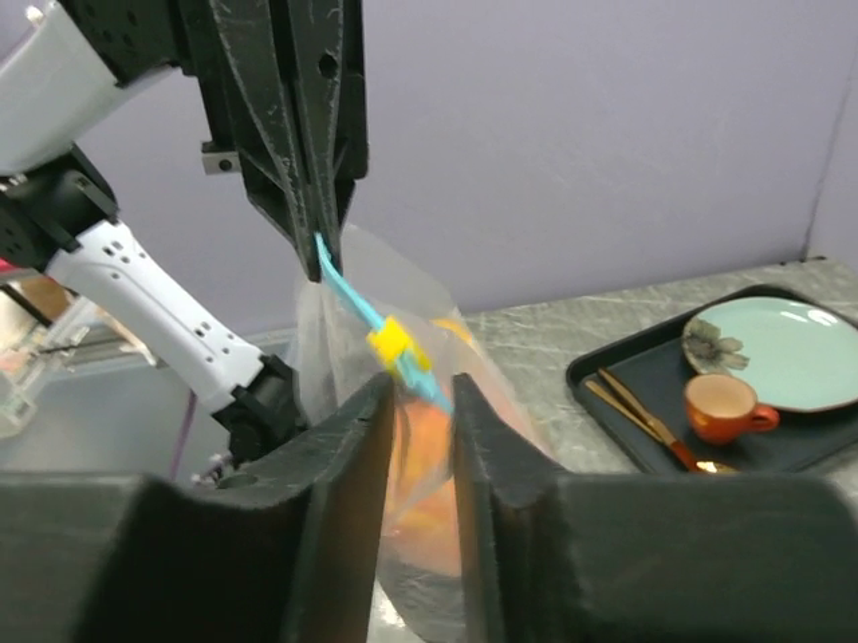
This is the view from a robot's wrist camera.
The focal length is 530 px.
Question: To bring the black tray near (648, 361) to the middle of the view, should the viewport pan left or right?
Answer: right

Question: If a printed copy of the photo were rotated by 180 degrees once, where would the orange cup be, left or right?
Answer: left

